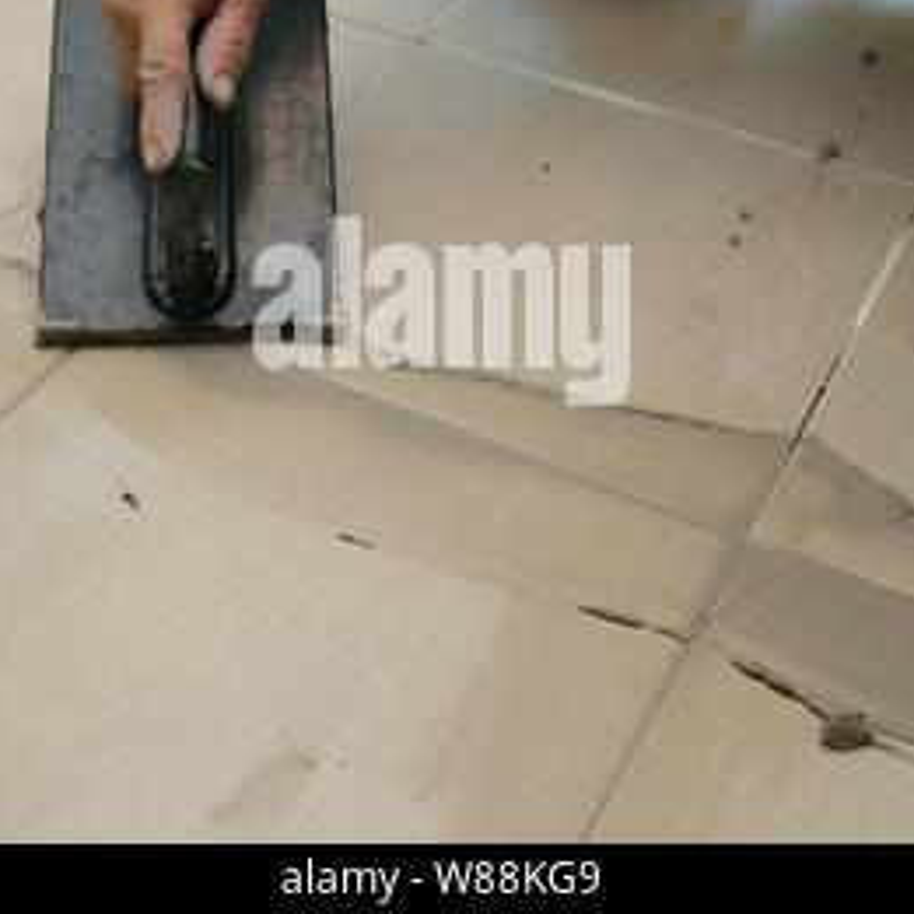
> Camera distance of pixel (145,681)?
32.1 in.
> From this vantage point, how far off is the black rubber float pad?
38.6 in.
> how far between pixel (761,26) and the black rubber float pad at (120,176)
16.6 in.
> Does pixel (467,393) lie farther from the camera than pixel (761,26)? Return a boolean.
False
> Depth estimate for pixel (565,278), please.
39.0 in.
